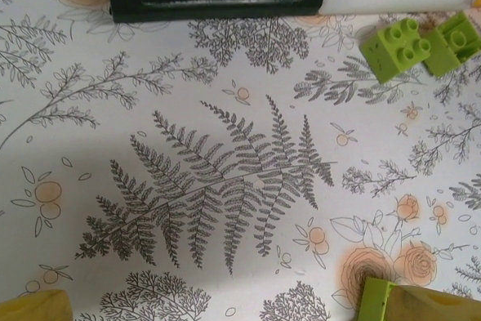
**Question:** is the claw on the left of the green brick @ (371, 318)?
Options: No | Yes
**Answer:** Yes

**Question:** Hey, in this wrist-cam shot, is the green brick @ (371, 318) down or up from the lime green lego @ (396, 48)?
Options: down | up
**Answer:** down

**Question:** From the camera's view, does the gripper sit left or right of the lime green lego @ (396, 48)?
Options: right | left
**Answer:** left

